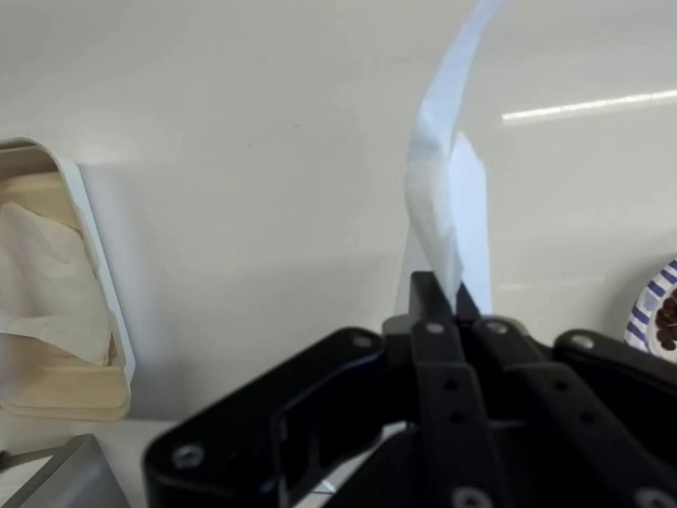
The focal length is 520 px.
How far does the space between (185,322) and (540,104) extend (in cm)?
33.6

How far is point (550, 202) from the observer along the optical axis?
0.367 m

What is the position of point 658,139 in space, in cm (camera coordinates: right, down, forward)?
(21.1, -7.6, 34.1)

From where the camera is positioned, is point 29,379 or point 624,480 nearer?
point 624,480

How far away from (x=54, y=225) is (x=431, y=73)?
33.5cm

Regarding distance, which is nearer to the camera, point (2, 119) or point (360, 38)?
point (360, 38)

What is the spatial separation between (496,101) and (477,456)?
12.56 inches

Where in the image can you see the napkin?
[438, 162]

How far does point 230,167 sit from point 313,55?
10.6 centimetres

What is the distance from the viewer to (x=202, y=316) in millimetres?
457

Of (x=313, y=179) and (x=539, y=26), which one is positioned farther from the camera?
(x=313, y=179)

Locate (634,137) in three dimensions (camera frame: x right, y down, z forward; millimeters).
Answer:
(196, -77, 344)

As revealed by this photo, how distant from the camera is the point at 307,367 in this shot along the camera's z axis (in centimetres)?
10.9

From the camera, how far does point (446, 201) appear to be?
14.6cm

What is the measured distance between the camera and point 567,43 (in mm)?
334

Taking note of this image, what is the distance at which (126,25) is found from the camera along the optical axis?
0.388 m

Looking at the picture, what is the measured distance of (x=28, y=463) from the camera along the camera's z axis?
51.5cm

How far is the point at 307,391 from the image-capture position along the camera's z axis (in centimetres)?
10.1
